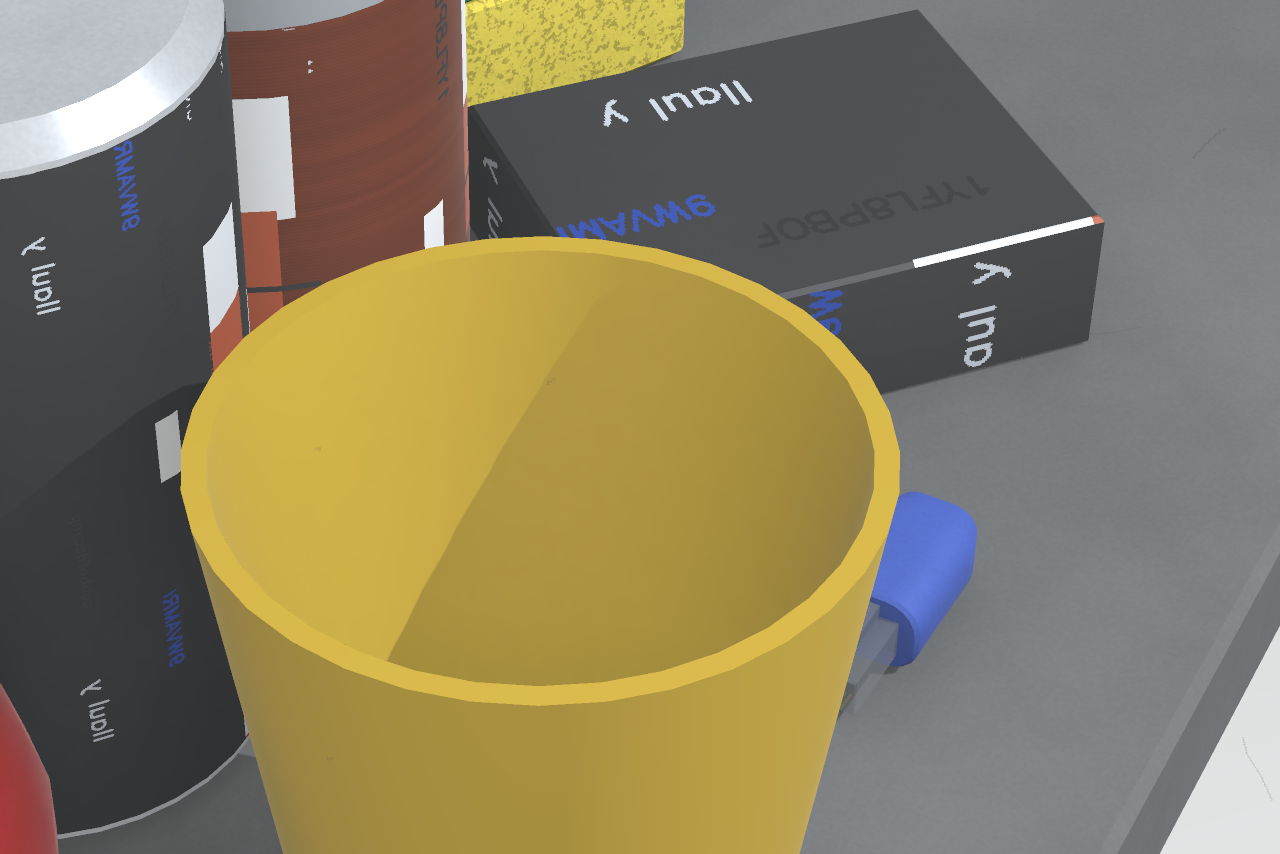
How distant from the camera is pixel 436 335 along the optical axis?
1.336ft

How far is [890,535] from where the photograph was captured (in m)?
0.485

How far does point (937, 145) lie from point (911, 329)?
3.7 centimetres

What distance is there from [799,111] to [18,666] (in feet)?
0.614

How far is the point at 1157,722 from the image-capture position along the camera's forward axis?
18.68 inches

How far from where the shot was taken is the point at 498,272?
0.405 m

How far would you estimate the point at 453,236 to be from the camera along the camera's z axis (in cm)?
51.1

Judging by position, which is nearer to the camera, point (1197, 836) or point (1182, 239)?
point (1182, 239)

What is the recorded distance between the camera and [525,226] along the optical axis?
53.3cm

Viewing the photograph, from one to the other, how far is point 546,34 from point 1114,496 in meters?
0.144

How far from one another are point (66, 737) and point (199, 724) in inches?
0.82

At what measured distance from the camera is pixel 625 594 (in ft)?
1.411

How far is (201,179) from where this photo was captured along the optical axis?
1.308 ft

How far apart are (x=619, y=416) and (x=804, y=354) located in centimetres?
3.3

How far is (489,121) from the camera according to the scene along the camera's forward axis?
0.545m

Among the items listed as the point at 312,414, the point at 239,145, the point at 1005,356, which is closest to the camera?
the point at 312,414

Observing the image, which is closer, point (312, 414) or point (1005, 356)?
point (312, 414)

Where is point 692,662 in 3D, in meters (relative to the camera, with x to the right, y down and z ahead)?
(0.006, 0.026, 0.347)

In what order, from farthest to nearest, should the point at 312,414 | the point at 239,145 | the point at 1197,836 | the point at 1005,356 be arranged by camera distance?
the point at 1197,836 > the point at 1005,356 > the point at 239,145 > the point at 312,414

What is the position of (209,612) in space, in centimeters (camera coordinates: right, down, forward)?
(-5.9, 2.6, 43.8)

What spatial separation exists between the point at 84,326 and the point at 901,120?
19.6 cm

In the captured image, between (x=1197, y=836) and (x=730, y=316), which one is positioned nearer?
(x=730, y=316)

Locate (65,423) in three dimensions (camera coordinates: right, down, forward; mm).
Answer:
(-73, 0, 401)
